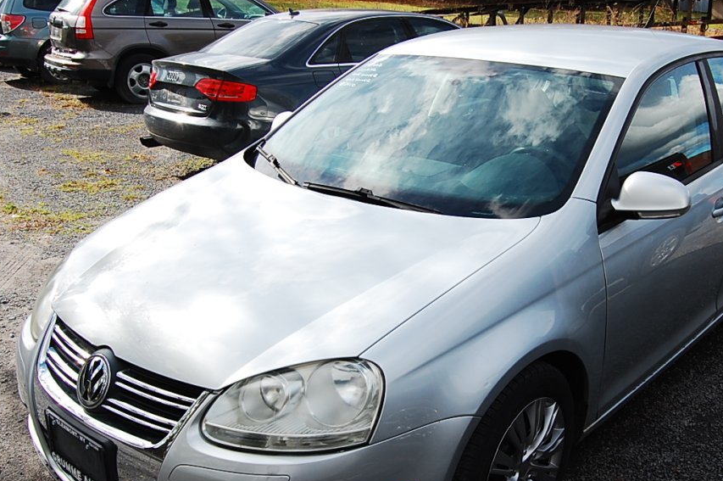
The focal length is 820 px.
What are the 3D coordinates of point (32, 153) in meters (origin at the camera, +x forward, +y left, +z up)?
(9.25, 3.55, 0.94)

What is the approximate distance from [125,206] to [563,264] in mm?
5042

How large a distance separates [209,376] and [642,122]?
204cm

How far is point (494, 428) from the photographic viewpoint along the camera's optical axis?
2.43 meters

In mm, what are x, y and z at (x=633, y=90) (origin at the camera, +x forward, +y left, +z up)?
(3286, -1101, 608)

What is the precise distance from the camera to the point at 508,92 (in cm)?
346

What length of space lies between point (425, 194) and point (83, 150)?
7086 millimetres

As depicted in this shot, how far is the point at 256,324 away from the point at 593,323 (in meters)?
1.19

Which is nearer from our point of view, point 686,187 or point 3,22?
point 686,187

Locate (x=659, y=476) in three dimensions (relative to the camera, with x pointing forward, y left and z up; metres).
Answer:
(3.20, -1.20, -0.95)

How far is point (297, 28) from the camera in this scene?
27.0ft

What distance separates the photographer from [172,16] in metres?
12.4

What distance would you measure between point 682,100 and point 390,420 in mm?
2249

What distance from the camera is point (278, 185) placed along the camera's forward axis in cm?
345

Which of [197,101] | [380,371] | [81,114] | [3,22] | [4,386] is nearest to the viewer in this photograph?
[380,371]

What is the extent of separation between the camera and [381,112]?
3688 mm

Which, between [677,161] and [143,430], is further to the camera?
[677,161]

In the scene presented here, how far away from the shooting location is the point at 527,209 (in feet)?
9.61

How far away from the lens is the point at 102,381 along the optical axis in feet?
8.12

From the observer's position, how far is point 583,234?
2861 millimetres

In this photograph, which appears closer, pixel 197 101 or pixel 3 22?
pixel 197 101

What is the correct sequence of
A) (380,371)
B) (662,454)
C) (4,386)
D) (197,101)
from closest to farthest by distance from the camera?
(380,371) < (662,454) < (4,386) < (197,101)

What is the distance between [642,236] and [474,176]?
68 centimetres
